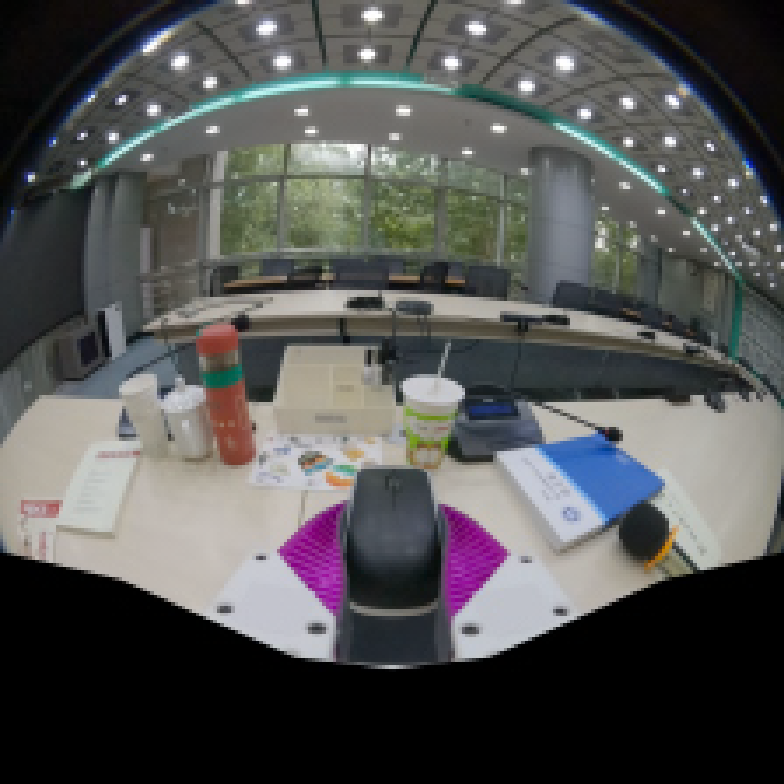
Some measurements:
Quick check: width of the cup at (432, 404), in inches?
Just about 2.7 in.

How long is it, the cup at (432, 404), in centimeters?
around 13.6 cm

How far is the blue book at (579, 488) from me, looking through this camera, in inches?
Roughly 15.5 in from the viewpoint.

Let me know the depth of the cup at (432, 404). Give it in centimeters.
About 41.0 cm.

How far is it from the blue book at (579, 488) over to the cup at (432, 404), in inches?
Straight line: 10.7 in.

